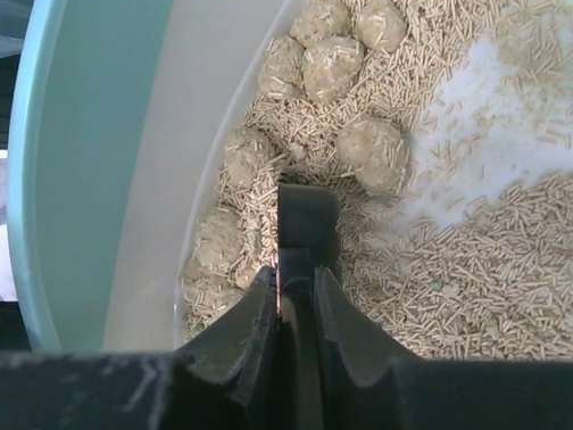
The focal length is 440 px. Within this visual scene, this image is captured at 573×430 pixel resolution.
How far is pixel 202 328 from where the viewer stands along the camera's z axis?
0.274m

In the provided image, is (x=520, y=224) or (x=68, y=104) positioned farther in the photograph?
(x=520, y=224)

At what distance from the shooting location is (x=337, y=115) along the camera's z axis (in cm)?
23.7

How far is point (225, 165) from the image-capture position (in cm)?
26.2

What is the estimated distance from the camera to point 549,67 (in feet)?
0.612

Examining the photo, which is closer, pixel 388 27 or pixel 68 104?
pixel 68 104

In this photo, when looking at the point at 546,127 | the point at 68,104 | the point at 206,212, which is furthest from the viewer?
the point at 206,212

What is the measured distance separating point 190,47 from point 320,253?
0.397 feet

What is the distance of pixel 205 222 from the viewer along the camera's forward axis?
0.268m

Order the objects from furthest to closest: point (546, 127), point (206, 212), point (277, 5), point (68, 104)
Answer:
1. point (206, 212)
2. point (277, 5)
3. point (546, 127)
4. point (68, 104)

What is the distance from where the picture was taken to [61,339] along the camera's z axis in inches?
8.54

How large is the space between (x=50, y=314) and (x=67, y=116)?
3.31 inches

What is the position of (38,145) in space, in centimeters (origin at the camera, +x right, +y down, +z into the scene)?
(-8.7, -2.4, 15.7)

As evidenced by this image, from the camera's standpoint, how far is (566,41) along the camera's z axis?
18.2 centimetres

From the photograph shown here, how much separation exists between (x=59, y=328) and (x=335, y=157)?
0.162 metres

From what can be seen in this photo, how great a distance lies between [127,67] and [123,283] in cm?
11.8

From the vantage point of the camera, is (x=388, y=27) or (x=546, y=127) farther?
(x=388, y=27)

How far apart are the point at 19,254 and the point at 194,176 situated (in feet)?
0.345

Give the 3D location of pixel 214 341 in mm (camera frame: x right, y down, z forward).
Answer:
(-14, 24, 85)

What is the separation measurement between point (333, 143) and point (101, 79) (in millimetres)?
118

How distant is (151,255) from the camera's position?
10.01 inches

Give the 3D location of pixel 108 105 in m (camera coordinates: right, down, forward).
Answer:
(-0.075, -0.046, 0.189)

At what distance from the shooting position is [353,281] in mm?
240
